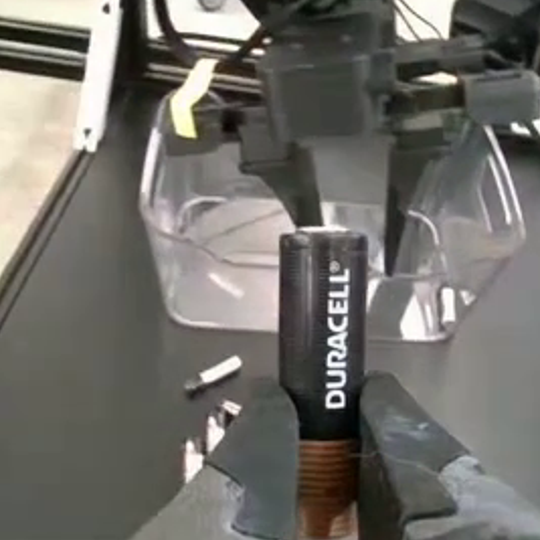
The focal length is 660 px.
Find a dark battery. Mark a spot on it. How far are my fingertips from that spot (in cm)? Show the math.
Where the fingertips would meet: at (292, 413), depth ~ 10.9 cm
Dark battery: at (324, 249), depth ~ 10.1 cm
Ahead = object depth - fingertip depth = 10.1 - 10.9 = -0.8 cm
Right of the fingertips ~ 0.4 cm
Down from the fingertips ~ -2.7 cm
Total distance = sqrt(ahead**2 + right**2 + down**2) = sqrt((-0.8)**2 + 0.4**2 + (-2.7)**2) = 2.8 cm
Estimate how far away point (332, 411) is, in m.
0.095
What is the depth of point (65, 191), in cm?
61.3
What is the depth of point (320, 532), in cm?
9.0
